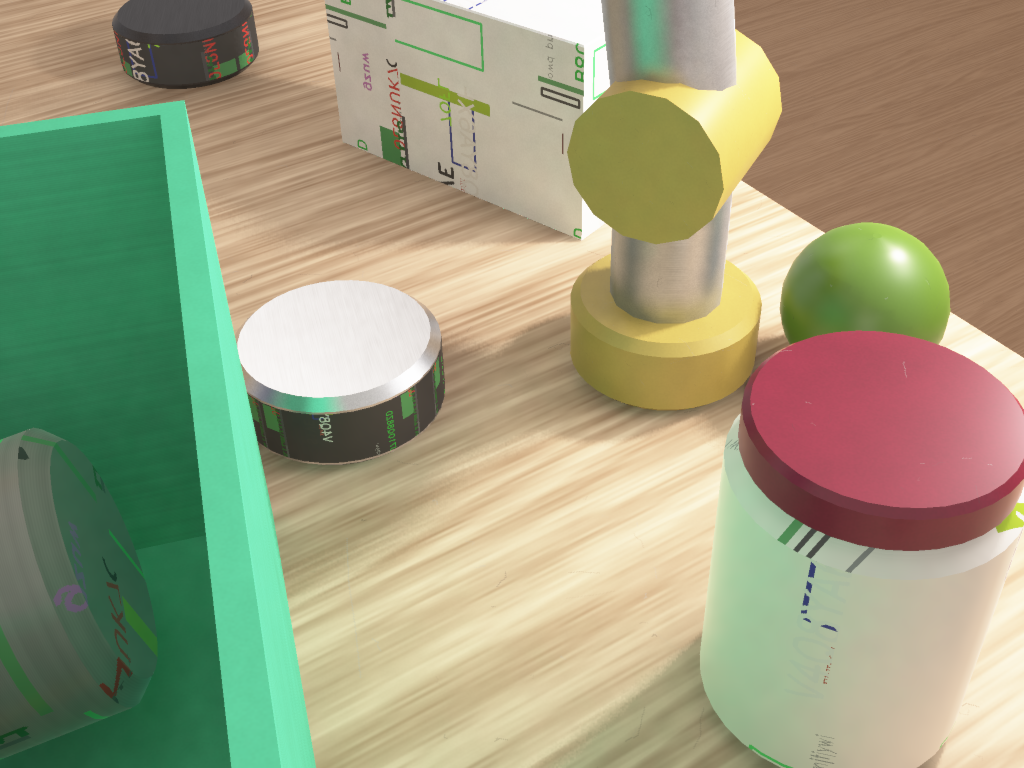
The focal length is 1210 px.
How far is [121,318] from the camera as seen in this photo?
0.381 metres

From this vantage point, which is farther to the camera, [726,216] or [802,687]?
[726,216]

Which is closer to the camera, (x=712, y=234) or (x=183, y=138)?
(x=183, y=138)

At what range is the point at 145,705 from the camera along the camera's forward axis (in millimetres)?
390

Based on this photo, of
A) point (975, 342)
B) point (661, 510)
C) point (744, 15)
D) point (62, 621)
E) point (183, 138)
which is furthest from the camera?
point (744, 15)

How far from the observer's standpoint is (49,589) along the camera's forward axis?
30.4cm

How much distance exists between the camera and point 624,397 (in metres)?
0.495

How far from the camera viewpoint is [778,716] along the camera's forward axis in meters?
0.350

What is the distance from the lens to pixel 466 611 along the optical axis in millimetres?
420

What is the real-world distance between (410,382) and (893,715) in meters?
0.215

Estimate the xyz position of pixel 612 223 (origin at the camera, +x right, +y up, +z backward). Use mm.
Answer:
(38, 60, -455)

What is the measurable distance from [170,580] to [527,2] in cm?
31.4

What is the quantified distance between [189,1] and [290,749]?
63.2 centimetres

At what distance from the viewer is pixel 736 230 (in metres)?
0.602

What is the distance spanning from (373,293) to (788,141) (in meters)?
2.213

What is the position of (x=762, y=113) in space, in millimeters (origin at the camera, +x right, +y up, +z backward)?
(93, 100, -449)

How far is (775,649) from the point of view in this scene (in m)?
0.335
